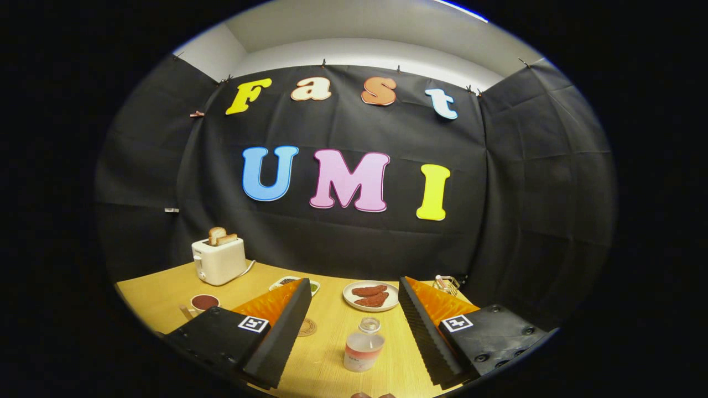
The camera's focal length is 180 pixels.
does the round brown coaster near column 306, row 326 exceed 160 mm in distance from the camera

Yes.

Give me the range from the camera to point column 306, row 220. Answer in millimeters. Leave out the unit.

813

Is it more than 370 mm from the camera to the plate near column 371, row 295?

Yes.

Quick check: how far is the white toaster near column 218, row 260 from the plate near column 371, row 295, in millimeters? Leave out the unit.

546

